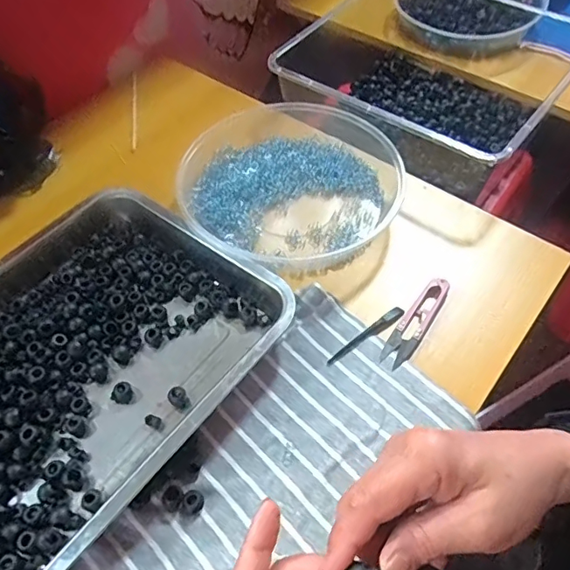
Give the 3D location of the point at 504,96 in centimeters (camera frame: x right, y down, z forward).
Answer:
(31.0, -26.5, 71.9)

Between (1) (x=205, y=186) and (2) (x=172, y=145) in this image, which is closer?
(1) (x=205, y=186)

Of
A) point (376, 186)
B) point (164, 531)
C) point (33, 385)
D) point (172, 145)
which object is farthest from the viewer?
point (172, 145)

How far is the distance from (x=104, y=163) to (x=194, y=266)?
8.33 inches

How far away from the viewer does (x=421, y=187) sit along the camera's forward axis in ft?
1.836

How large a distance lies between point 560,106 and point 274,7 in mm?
481

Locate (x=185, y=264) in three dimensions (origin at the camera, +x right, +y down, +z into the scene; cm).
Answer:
(-9.5, -2.0, 49.0)

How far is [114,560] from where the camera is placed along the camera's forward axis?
0.354m

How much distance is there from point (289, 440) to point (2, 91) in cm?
46.5

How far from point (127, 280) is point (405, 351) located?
0.264 meters

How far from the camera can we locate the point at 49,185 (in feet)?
1.894

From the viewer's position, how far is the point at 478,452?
260 mm

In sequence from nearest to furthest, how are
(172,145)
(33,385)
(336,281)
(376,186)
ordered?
1. (33,385)
2. (336,281)
3. (376,186)
4. (172,145)

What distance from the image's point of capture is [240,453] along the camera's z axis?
1.302 feet

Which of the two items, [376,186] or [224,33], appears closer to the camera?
[376,186]

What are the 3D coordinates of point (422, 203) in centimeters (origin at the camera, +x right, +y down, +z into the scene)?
(14.8, -8.8, 55.0)

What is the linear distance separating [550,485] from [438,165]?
0.457 meters

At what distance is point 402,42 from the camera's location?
788 millimetres

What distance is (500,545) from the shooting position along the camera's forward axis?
253 mm

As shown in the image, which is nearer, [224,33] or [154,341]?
[154,341]

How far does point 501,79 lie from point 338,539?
2.274ft

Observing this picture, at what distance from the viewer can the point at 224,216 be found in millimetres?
522

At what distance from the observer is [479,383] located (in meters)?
0.587
